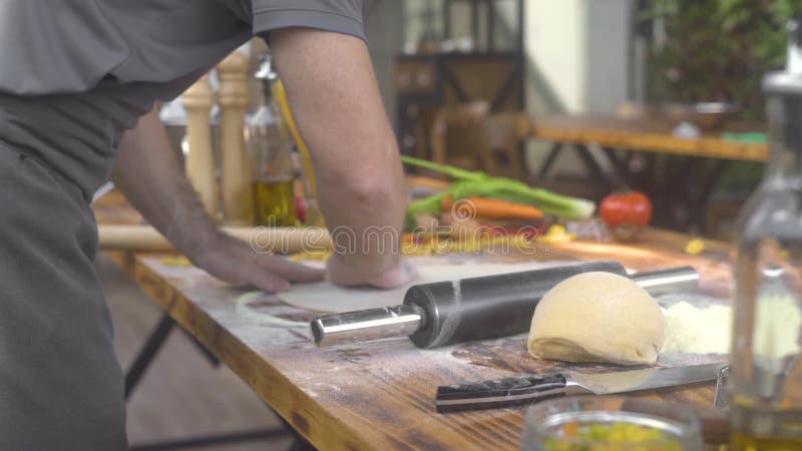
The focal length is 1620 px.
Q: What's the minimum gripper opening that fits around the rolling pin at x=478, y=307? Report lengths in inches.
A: 2.6
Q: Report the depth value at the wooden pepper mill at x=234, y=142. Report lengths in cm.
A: 257.9
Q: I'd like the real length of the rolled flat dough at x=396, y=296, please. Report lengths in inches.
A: 15.0
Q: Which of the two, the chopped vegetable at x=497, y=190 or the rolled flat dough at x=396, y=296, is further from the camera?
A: chopped vegetable
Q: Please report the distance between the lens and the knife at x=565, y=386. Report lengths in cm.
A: 162.1
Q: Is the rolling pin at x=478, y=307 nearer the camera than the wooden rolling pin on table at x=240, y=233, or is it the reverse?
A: rolling pin
